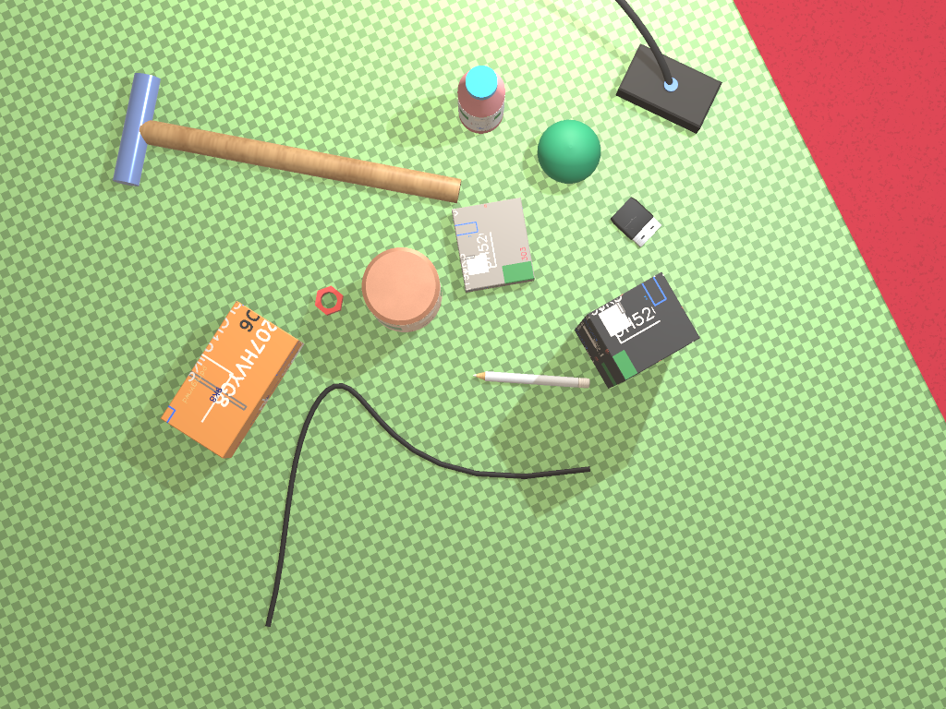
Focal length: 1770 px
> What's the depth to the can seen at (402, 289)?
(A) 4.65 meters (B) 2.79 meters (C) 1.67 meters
(C)
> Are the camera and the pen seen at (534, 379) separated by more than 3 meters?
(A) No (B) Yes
(A)
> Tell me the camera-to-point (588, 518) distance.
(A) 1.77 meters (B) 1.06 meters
(A)
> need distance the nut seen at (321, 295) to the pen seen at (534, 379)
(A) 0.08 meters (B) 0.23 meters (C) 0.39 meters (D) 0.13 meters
(B)
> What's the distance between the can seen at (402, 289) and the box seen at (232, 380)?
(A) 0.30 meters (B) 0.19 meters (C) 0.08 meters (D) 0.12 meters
(B)
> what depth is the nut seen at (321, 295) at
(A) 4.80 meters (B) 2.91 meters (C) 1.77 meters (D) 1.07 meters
(C)
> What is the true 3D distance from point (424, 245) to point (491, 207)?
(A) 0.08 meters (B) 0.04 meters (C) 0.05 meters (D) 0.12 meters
(A)
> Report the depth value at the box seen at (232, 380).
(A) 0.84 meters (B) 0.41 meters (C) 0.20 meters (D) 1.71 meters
(D)
